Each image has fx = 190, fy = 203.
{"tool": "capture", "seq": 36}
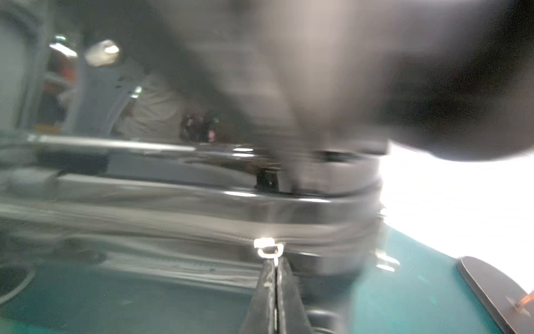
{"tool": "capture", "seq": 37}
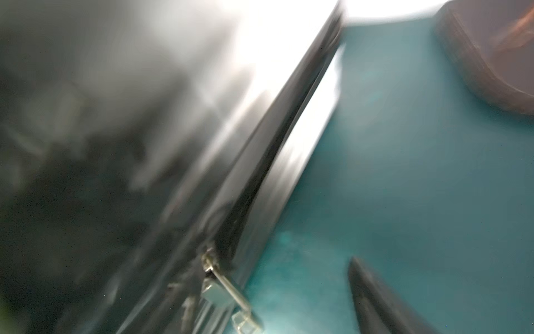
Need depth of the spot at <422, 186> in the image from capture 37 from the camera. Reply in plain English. The depth is 21 centimetres.
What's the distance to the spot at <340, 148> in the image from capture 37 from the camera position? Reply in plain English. Close to 26 centimetres.
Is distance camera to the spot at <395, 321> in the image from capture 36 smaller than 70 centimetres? Yes.
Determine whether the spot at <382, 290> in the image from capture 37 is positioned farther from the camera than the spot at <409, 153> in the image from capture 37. No.
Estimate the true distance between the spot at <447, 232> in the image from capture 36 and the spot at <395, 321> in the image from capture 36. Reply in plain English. ~32 centimetres
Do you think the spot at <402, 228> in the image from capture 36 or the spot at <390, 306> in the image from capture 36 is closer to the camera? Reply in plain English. The nearer one is the spot at <390, 306> in the image from capture 36.
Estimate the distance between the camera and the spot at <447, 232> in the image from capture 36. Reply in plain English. Depth: 49 centimetres.
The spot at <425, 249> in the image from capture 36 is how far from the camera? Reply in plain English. That's 50 centimetres.
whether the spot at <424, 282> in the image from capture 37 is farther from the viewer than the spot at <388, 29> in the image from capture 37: No.
